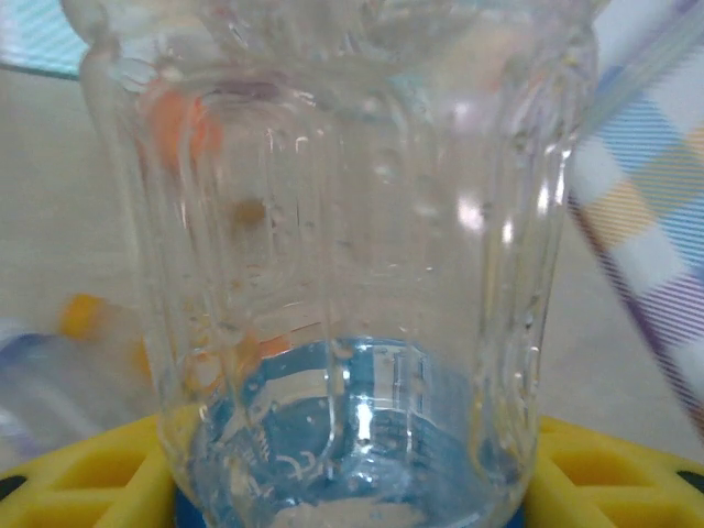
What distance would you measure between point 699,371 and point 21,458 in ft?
2.601

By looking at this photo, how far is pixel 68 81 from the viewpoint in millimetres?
417

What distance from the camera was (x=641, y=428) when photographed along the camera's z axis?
0.517 meters

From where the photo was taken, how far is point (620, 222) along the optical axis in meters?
0.703

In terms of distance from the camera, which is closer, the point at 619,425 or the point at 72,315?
the point at 72,315

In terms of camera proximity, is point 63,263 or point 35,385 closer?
point 35,385

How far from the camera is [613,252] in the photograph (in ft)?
2.346

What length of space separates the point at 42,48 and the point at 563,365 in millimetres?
638

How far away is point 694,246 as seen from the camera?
616 millimetres

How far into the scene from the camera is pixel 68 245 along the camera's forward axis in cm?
33.9

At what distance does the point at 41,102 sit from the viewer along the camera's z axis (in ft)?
1.287

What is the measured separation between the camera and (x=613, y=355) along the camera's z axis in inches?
22.24

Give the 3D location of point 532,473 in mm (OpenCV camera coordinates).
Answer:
(30, 34, 70)

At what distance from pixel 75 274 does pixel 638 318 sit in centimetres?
76.8

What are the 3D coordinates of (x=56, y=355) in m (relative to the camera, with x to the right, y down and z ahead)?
(-0.201, 0.063, 0.298)

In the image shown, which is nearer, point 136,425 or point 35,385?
point 136,425

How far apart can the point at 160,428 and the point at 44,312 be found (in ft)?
0.962
